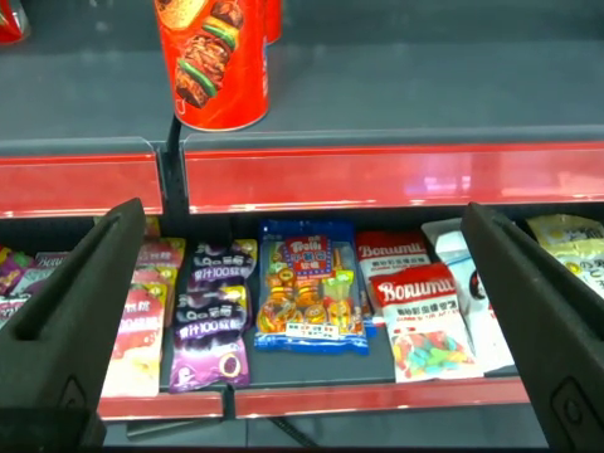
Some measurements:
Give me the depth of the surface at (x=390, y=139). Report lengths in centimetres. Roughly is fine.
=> 25
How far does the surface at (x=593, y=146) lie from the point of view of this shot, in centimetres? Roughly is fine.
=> 27
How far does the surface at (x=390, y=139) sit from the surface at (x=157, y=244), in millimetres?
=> 519
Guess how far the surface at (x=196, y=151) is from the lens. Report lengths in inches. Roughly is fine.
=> 10
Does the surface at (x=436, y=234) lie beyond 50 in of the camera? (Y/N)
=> N
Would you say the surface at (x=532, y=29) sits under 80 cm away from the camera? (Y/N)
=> Y
